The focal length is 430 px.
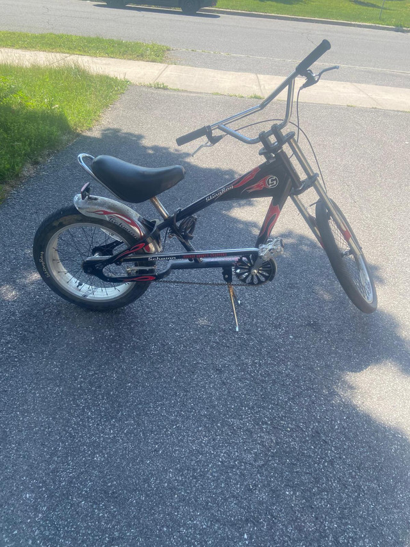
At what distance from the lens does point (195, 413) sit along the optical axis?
2.47 metres

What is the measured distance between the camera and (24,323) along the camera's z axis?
9.68ft

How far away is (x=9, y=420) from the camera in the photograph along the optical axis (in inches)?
91.9

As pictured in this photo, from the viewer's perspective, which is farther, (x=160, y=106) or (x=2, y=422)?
(x=160, y=106)

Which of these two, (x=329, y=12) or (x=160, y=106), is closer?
(x=160, y=106)

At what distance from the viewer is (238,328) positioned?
3064mm

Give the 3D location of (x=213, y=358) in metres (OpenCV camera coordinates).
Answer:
(0.05, 0.55, 2.84)

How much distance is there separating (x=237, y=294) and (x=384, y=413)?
1.33 metres

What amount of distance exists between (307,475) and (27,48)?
34.7 ft

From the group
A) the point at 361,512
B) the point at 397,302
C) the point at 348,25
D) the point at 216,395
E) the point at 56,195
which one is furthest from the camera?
the point at 348,25

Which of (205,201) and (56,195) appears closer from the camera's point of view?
(205,201)

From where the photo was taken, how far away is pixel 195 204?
110 inches

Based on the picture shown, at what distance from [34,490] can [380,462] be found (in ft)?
5.72

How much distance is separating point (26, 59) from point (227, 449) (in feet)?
29.9

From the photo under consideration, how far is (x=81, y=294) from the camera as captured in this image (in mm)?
3072

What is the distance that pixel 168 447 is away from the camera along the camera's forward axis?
2.28m

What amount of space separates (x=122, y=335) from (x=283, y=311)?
3.93 ft

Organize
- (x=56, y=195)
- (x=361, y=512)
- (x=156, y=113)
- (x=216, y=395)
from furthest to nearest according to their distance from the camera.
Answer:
(x=156, y=113), (x=56, y=195), (x=216, y=395), (x=361, y=512)

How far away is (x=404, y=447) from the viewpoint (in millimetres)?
2367

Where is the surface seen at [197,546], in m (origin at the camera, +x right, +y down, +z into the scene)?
(-0.03, 1.18, 1.88)

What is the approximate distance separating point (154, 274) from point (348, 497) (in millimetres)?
1694

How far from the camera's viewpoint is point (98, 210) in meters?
2.66

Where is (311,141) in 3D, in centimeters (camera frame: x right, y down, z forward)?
(156, -192, 633)
